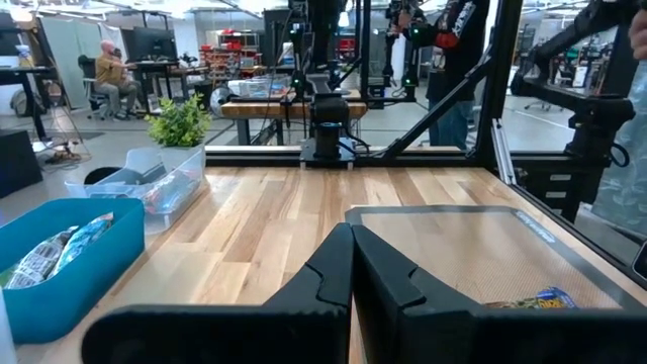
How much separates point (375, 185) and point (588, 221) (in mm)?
2058

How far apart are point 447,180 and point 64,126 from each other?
15.182 ft

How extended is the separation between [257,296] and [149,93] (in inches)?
185.51

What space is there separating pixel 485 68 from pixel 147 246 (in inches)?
27.77

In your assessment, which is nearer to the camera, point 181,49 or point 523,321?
point 523,321

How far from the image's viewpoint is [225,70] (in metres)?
4.150

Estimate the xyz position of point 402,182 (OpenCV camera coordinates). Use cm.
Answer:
(15.9, -0.6, 67.8)

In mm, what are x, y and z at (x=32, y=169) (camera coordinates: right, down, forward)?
(-2446, -133, 2700)

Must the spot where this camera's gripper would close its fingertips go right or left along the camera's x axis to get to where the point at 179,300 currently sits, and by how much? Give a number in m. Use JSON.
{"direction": "left", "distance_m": 0.172}

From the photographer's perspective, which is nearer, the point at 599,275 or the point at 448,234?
the point at 599,275

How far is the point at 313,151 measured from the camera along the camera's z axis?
793mm

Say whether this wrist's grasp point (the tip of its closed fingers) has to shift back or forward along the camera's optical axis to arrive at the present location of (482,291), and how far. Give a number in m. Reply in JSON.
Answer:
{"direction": "forward", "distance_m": 0.261}

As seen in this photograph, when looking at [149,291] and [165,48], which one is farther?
[165,48]

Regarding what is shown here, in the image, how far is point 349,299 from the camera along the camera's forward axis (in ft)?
0.207

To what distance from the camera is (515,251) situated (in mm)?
446

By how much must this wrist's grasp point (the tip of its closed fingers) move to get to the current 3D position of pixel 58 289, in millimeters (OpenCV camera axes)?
(-255, 76, 186)

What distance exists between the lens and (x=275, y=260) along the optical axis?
17.01 inches

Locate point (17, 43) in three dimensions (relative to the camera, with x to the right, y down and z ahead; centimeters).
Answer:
(-327.3, -150.0, 344.8)

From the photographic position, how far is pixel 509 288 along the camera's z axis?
1.233 ft

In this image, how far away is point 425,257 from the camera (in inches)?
17.16

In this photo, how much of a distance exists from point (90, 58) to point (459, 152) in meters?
4.906

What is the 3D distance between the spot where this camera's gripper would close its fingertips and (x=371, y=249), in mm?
26

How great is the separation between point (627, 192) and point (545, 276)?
2035 millimetres

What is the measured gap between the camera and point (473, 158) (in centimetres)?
74.4

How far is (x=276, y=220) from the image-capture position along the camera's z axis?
0.532 m

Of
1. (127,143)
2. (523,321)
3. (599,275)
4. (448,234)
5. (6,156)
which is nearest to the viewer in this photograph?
(523,321)

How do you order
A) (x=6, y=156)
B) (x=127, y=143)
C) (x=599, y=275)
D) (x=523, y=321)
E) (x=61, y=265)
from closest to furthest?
1. (x=523, y=321)
2. (x=61, y=265)
3. (x=599, y=275)
4. (x=6, y=156)
5. (x=127, y=143)
